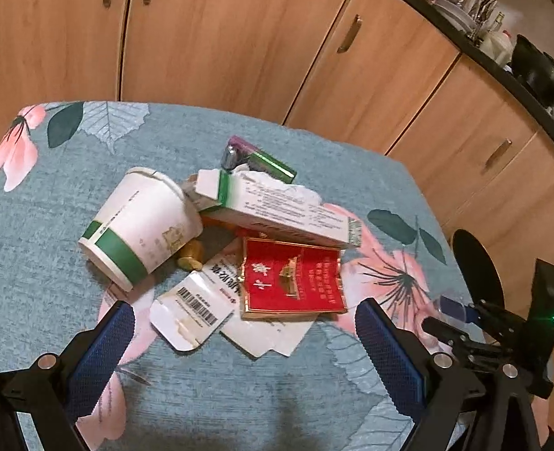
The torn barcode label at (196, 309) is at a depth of 19.5 centimeters.
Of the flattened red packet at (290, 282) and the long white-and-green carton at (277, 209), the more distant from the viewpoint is the flattened red packet.
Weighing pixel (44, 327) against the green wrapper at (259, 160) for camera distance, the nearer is pixel (44, 327).
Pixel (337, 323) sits 24.4 centimeters from the camera.
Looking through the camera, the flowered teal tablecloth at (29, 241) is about 16.1 centimeters away.
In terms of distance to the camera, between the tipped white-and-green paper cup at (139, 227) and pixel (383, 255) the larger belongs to pixel (383, 255).
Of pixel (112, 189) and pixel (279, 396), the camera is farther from pixel (112, 189).
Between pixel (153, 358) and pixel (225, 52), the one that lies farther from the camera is pixel (225, 52).
